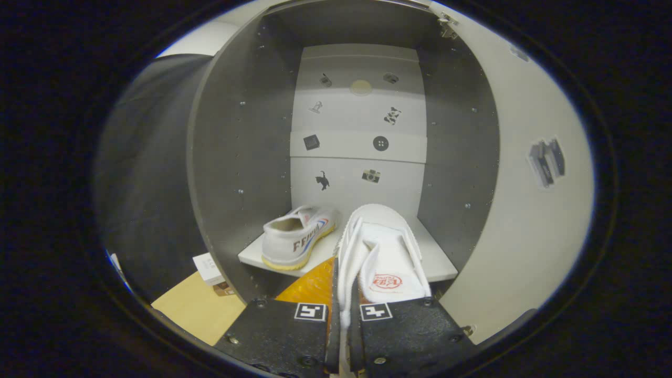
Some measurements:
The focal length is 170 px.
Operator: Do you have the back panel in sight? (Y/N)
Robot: Y
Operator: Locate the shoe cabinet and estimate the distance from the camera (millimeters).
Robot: (235, 158), 220 mm
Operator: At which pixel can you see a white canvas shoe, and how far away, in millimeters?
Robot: (386, 257), 137 mm
